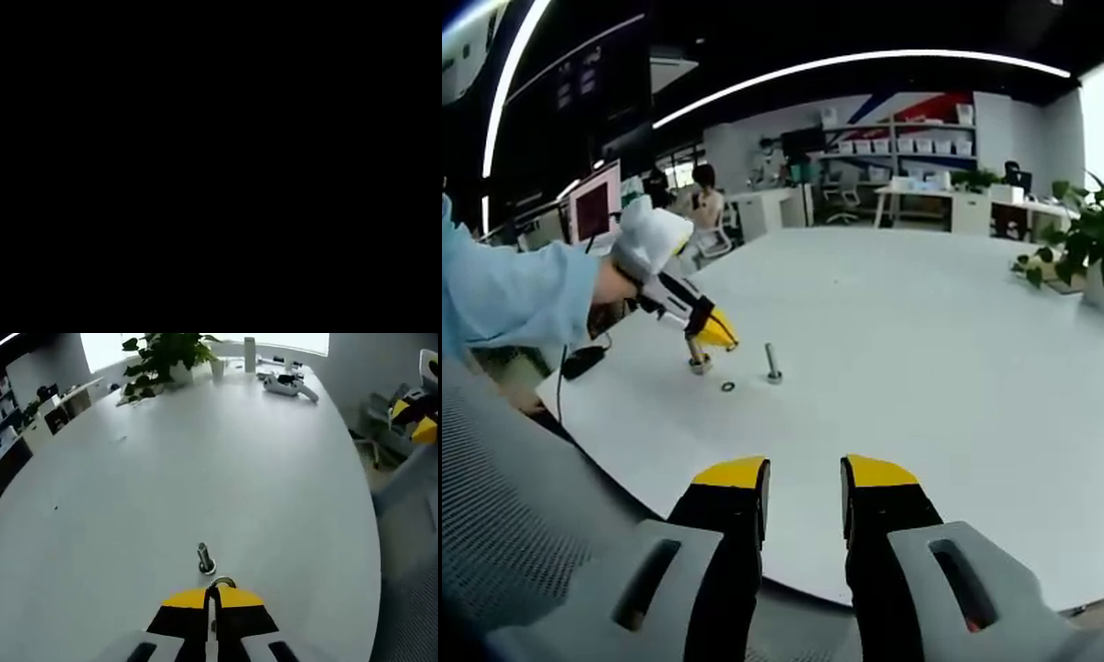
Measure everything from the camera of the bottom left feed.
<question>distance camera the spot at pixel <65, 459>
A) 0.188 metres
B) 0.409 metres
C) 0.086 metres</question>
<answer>B</answer>
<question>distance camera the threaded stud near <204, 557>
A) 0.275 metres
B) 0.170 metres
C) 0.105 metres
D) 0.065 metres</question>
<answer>B</answer>
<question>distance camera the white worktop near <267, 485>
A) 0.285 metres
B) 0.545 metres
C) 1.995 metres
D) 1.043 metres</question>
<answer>A</answer>
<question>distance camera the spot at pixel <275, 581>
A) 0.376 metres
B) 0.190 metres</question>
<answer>B</answer>
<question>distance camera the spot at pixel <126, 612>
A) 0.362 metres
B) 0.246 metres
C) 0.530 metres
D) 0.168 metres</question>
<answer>D</answer>
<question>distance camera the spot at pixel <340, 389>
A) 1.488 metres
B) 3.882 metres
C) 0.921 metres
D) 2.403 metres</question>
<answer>A</answer>
